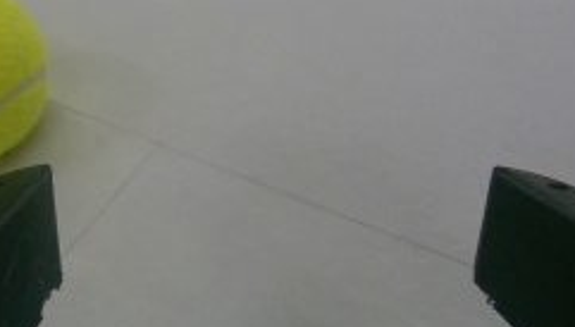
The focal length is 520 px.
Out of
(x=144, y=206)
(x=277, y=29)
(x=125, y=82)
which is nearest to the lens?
(x=144, y=206)

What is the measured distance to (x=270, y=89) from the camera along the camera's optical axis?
0.668 feet

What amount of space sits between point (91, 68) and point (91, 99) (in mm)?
20

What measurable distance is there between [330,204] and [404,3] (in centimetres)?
11.6

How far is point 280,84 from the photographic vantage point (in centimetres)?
20.5

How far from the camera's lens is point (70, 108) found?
0.20 m

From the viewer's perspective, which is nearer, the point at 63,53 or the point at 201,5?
the point at 63,53

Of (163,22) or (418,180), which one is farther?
(163,22)

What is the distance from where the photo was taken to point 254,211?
166mm

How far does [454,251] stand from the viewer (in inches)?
6.21

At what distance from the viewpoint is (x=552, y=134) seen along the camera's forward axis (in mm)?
188

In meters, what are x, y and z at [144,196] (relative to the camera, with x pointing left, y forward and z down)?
(0.048, 0.170, 0.011)

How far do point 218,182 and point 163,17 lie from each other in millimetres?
102

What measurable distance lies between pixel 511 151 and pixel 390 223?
2.04 inches

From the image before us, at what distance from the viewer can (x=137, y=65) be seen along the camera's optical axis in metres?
0.21

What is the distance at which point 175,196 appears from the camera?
17.0 cm

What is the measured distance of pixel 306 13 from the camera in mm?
236

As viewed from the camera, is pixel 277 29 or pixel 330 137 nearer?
pixel 330 137

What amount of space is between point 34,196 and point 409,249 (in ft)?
0.36

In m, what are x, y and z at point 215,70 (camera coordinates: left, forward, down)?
(0.030, 0.211, -0.038)

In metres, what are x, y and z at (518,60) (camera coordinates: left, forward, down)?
(-0.088, 0.213, -0.040)

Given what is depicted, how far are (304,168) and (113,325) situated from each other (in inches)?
3.12

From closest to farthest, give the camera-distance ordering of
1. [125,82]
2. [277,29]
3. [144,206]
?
1. [144,206]
2. [125,82]
3. [277,29]
